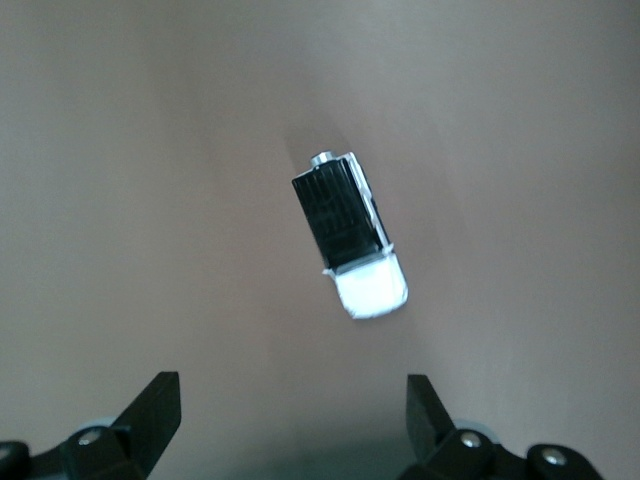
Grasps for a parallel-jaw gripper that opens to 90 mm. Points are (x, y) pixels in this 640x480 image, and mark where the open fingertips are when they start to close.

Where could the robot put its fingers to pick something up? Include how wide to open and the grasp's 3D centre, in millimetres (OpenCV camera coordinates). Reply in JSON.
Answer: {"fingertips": [[308, 253], [398, 222]], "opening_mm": 71, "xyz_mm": [23, -2, 290]}

